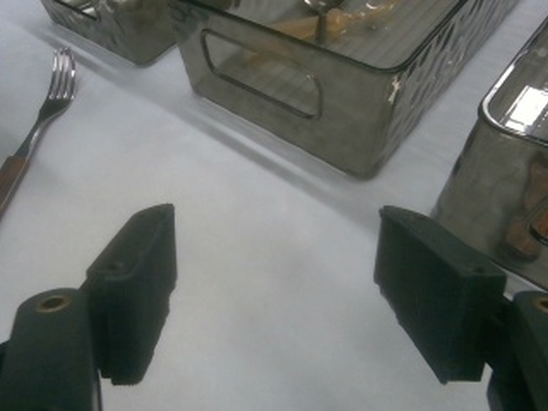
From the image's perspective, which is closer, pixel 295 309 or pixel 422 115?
pixel 295 309

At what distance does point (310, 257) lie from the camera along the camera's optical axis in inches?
7.70

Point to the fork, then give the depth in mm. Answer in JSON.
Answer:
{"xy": [7, 180], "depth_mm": 224}

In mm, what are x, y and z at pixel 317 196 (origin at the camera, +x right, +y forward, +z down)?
(25, 216, -5)

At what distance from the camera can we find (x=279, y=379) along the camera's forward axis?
16.5cm

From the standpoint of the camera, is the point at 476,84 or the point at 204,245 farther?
the point at 476,84

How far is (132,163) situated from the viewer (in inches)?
9.40

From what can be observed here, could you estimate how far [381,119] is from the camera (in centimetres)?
17.7

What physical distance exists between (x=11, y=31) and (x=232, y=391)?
0.39 metres

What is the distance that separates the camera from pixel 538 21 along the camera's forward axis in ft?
0.94

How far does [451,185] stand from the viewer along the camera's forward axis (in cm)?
17.3

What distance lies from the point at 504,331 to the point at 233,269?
0.14 m

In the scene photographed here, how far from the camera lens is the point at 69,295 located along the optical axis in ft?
0.21

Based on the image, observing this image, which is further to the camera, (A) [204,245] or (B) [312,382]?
(A) [204,245]

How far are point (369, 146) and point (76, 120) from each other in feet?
0.69

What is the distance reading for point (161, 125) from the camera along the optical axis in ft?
0.84

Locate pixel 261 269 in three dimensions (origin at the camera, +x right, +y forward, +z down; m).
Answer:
(-0.007, 0.194, 0.033)

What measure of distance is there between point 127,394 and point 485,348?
151mm
